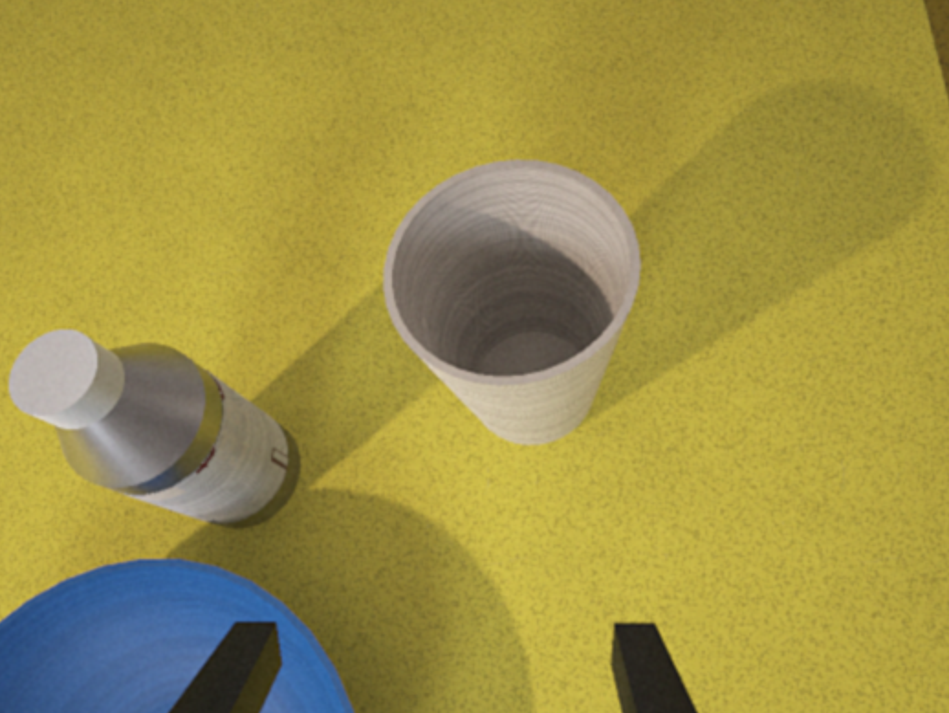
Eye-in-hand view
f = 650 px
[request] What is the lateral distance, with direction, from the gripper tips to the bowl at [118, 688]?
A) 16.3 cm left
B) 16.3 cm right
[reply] A) 16.3 cm left
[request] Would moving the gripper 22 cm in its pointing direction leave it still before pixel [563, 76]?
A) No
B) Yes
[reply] B) Yes
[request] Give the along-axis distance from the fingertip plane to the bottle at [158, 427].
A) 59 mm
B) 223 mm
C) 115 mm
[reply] C) 115 mm
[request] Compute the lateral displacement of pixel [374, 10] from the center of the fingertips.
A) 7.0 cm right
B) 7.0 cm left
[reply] B) 7.0 cm left
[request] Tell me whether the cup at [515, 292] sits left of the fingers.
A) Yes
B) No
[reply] B) No
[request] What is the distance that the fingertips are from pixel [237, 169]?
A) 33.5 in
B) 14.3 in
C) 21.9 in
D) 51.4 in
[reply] B) 14.3 in
